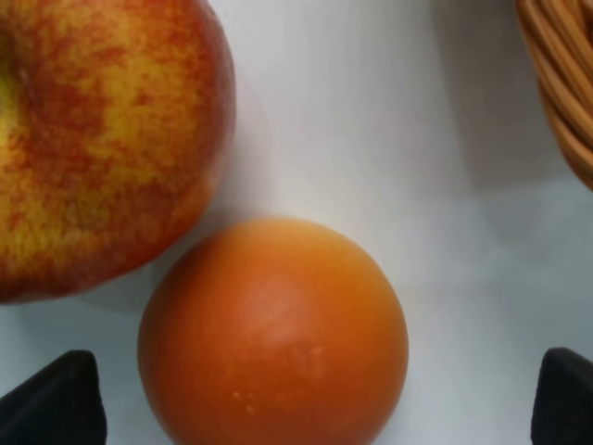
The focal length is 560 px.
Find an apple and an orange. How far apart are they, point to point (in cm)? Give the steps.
Apple: at (118, 107), depth ≈ 8.9 cm
Orange: at (274, 334), depth ≈ 11.8 cm
Difference in the image plane ≈ 4.7 cm
Depth difference = 11.8 - 8.9 = 2.9 cm
Straight-line distance = sqrt(difference in the image plane^2 + depth difference^2) = sqrt(4.7^2 + 2.9^2) = 5.5 cm
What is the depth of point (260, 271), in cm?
12.3
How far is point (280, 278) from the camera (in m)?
0.122
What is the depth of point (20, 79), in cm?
9.0
